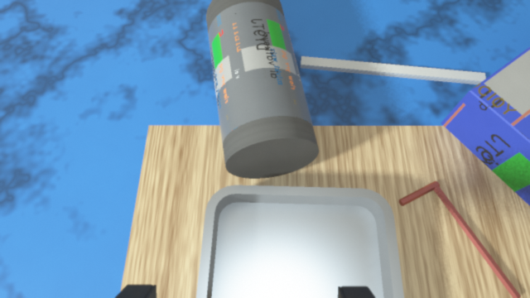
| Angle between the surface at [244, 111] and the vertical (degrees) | 65 |
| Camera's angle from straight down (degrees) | 25 |
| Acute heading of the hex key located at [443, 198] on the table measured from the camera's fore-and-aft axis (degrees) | 25 |
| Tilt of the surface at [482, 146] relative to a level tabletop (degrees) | 90 |
